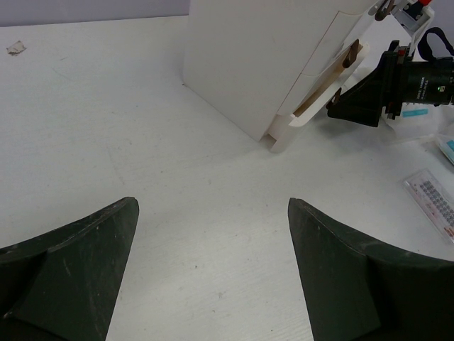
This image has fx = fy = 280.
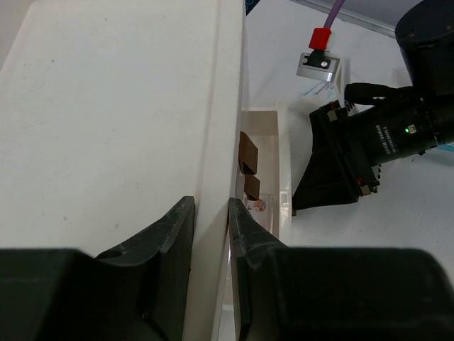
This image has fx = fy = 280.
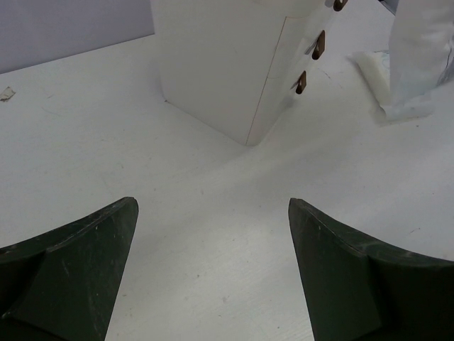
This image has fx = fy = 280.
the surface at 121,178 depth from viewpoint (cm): 41.6
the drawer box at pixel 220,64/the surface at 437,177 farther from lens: surface at 437,177
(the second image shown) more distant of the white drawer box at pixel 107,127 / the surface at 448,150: surface at 448,150
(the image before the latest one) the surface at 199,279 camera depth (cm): 12.3
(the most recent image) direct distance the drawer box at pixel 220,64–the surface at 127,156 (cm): 20.2
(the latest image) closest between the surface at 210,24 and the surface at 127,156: surface at 210,24
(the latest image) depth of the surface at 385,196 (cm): 43.9
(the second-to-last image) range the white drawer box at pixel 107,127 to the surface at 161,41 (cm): 7.3
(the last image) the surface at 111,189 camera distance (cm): 40.7
